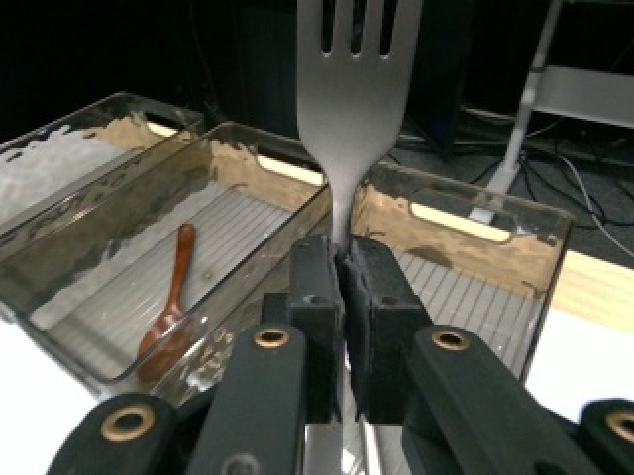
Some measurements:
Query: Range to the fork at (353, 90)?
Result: Estimated at 96 mm.
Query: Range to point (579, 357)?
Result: Estimated at 304 mm.
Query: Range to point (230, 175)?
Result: Estimated at 475 mm.
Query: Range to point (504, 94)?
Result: Estimated at 1987 mm.
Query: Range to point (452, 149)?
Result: Estimated at 1825 mm.
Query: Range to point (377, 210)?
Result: Estimated at 395 mm.
